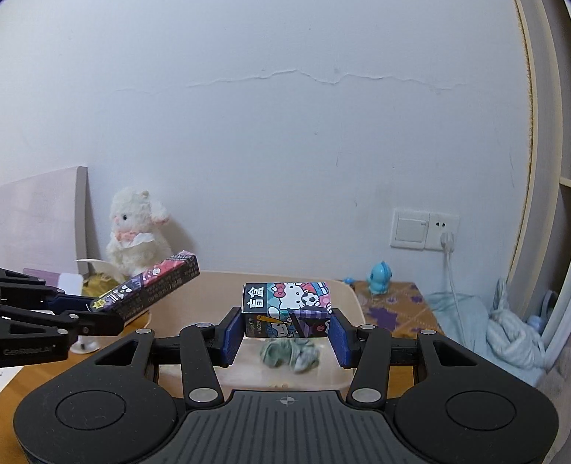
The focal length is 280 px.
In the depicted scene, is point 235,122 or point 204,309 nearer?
point 204,309

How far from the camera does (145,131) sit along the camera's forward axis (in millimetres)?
569

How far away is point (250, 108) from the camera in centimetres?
54.2

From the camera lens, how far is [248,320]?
13.3cm

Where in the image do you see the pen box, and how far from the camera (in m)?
[155, 283], 0.214 m

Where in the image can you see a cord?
(446, 234)

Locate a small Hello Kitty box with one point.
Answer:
[287,308]

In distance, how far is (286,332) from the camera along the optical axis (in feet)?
0.442

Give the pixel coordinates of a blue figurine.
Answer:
(380,277)

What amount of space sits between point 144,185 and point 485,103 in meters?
0.847

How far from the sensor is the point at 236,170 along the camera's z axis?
58.7cm

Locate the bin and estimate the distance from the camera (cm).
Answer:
(354,298), 33.7 cm

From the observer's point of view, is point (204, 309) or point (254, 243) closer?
point (204, 309)

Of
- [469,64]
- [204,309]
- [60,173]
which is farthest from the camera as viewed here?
[60,173]

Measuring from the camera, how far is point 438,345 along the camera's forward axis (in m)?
0.078

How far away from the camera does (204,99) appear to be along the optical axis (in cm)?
54.0

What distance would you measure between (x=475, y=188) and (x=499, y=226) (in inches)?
5.33

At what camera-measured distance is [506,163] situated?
515 mm

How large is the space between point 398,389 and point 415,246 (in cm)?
37.3

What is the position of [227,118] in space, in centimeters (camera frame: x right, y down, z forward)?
(-12.3, -24.4, 55.2)

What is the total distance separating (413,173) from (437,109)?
6.44 inches

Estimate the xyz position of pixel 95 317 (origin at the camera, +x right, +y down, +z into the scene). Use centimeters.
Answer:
(-14.0, 6.0, 16.2)
